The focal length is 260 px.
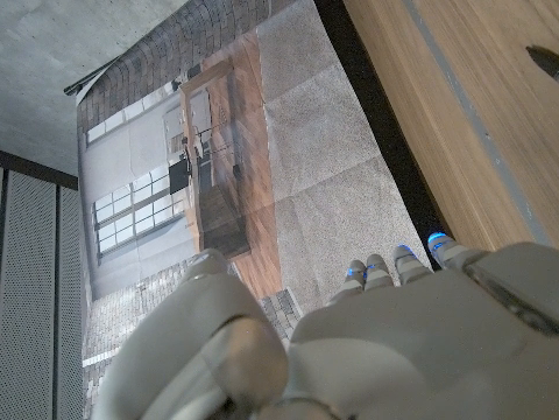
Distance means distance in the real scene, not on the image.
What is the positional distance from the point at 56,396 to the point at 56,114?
1.070m

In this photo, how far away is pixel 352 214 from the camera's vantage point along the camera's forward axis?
0.476 m

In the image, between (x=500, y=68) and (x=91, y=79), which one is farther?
(x=91, y=79)

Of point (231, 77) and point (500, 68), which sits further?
point (231, 77)

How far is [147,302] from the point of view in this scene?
61.1cm

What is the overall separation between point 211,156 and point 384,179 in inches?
16.11

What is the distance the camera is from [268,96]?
63.1 cm

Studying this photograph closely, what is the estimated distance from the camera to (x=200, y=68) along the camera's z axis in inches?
29.82

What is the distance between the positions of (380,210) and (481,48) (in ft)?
0.926

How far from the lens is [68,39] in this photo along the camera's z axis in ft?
3.213

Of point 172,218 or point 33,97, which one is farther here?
point 33,97

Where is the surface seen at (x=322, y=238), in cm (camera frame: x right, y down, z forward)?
(8.4, 5.1, 48.6)

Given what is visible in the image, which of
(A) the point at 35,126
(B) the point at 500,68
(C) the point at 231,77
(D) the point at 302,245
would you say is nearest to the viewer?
(B) the point at 500,68

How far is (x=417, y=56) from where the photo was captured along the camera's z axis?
0.331 m

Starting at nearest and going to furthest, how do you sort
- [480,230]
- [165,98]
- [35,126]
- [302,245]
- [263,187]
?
[480,230]
[302,245]
[263,187]
[165,98]
[35,126]

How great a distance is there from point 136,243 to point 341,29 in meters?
0.695

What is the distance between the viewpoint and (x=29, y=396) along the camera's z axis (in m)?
1.078

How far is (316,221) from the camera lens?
501 millimetres

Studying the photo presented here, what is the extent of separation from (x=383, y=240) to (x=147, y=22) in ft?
3.454

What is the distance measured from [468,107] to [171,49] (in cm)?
85.2

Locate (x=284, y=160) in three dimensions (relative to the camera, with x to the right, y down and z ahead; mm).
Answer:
(15, -98, 566)

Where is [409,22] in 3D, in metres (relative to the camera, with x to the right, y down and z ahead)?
(0.168, -0.220, 0.325)

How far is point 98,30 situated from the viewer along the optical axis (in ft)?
3.194
